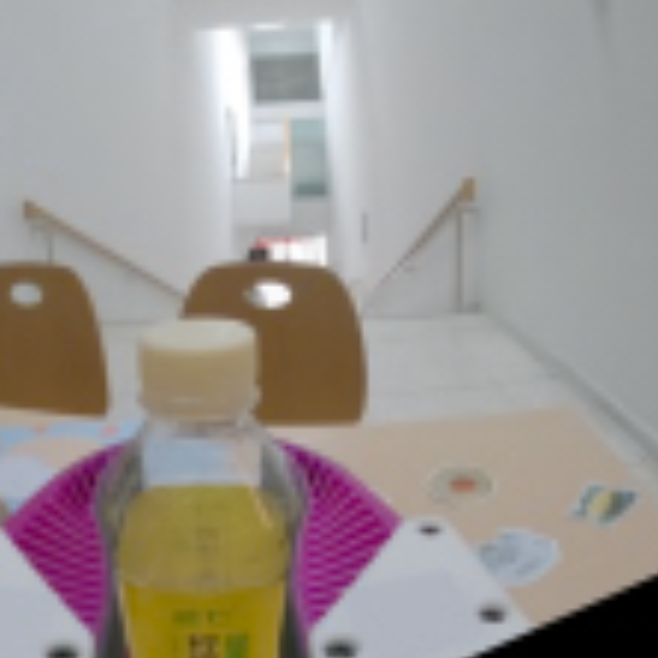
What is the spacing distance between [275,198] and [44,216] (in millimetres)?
3520

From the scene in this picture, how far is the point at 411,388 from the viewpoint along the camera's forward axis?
2.64 metres

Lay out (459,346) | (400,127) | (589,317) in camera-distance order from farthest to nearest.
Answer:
(400,127)
(459,346)
(589,317)

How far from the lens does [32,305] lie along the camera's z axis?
0.95m

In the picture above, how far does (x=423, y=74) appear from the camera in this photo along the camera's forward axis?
3.98 meters

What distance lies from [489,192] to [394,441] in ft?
10.31

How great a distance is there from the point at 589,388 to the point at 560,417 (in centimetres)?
208.5

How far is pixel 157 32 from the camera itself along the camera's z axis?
16.214 ft

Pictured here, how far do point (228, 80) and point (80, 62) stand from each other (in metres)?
2.83

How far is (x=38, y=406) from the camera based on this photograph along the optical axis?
97.1cm

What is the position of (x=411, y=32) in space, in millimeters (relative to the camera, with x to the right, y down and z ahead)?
(865, -2529, 4018)

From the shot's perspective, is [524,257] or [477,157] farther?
[477,157]

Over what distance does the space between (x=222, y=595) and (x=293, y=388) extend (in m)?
0.85

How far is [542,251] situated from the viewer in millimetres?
2659

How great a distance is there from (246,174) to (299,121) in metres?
0.98

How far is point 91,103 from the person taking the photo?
3883mm

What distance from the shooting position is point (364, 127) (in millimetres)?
6081

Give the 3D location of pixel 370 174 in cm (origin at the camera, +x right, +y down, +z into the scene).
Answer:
(55.9, -185.8, 620.1)

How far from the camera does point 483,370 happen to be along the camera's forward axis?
2.79m

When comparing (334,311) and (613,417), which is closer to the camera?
(334,311)

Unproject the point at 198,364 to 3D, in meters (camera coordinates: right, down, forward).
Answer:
(-0.027, 0.008, 0.107)

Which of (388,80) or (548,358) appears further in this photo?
(388,80)

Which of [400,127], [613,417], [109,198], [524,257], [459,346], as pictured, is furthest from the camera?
[400,127]
